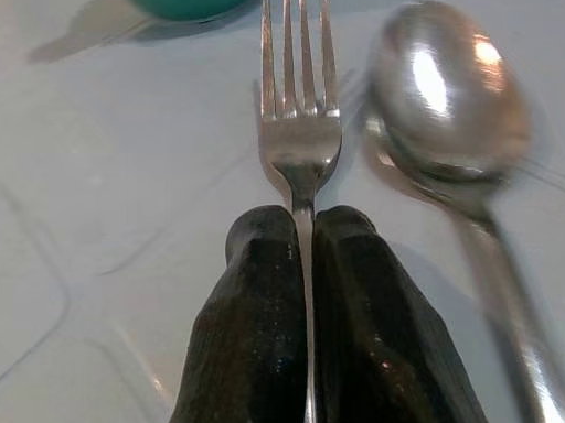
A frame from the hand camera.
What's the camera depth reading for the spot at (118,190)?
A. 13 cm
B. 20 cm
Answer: A. 13 cm
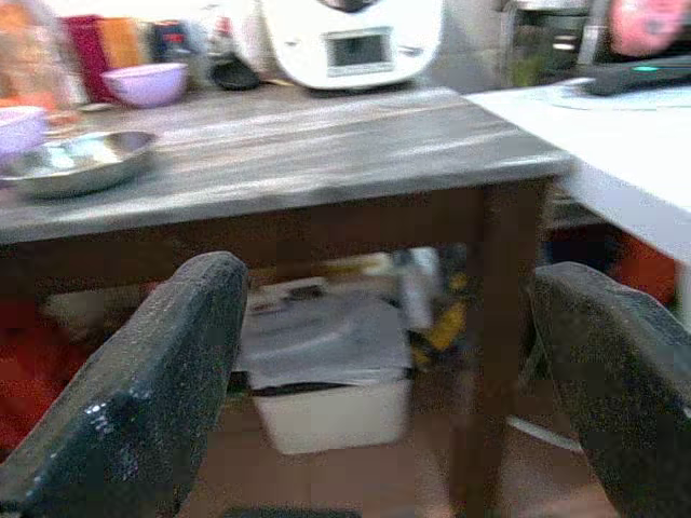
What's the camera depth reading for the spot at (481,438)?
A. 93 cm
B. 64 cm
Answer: B. 64 cm
